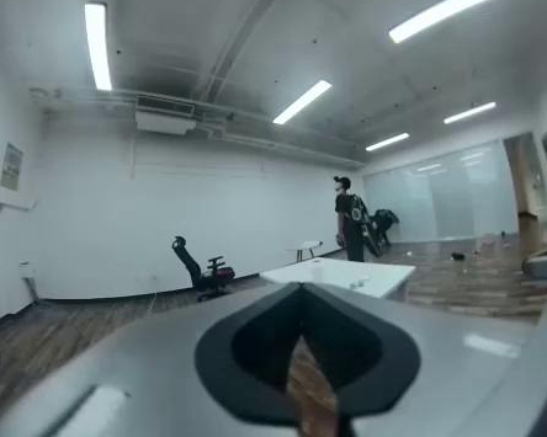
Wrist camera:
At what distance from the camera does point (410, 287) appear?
1.96 m
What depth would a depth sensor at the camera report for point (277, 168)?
3.99 m
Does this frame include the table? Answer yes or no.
Yes
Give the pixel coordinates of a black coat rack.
This image doesn't seem to have a black coat rack in it.
